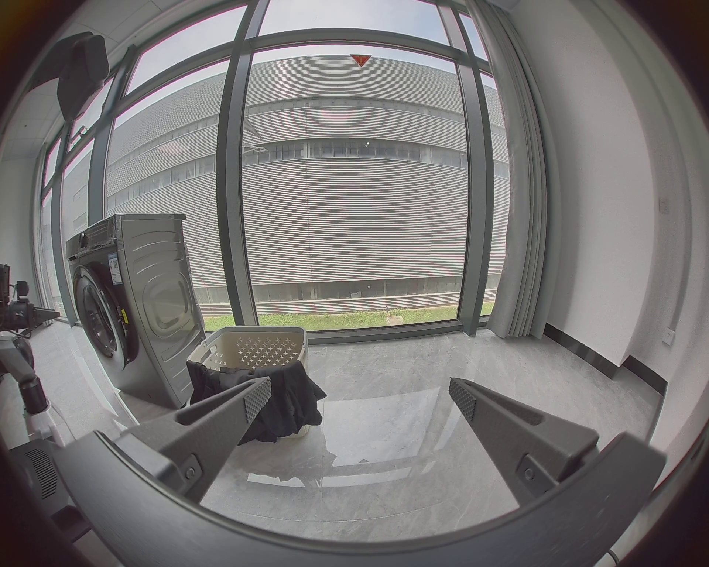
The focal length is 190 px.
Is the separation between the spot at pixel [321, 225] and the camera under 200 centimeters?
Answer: yep
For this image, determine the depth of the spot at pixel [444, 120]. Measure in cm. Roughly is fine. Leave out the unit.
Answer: 92
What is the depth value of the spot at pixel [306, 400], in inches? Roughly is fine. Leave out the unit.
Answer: 18
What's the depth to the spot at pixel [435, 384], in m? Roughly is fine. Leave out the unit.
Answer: 0.81
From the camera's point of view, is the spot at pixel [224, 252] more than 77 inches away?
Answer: nope
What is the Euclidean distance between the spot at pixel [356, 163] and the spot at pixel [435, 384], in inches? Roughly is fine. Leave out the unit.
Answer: 48
